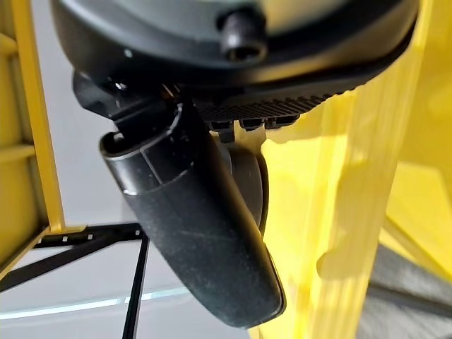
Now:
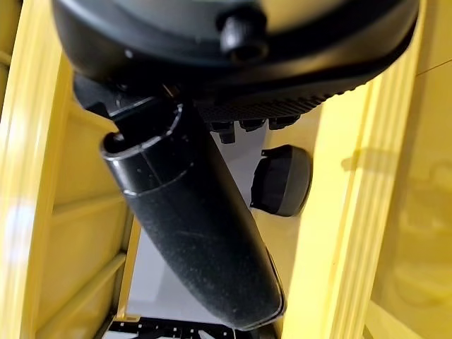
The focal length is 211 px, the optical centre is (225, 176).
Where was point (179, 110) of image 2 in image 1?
on the gripper
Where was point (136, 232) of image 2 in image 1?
[39, 111]
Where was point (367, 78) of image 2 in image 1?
on the gripper
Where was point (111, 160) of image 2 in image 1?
on the gripper
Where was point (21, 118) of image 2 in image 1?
out of view
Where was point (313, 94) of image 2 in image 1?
on the gripper
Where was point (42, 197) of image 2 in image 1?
out of view
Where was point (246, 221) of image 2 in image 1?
on the gripper
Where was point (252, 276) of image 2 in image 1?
on the gripper
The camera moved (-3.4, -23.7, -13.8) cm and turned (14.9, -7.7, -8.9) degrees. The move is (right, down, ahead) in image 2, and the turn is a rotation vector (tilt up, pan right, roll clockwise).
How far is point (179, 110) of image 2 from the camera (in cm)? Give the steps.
Match in image 1: it moves with the camera, so can't triangulate
Estimated depth ~ 5.5 cm
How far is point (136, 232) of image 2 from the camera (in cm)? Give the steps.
Match in image 1: (39, 111)
Lens distortion: small
With the camera's turn undone = (39, 111) rotated by (-14.9, 7.7, 8.9) degrees = (99, 149)
Disparity in y = 149 - 232 = -83 px
Pixels from centre = 149 - 176 = -27 px
Depth = (focal length * move down - pixels from centre * move ahead) / disparity = (211 * (-23.7) - (-27) * (-13.8)) / (-83) = (-5000.7 - 372.6) / (-83) = -5373.3 / (-83) = 64.7 cm
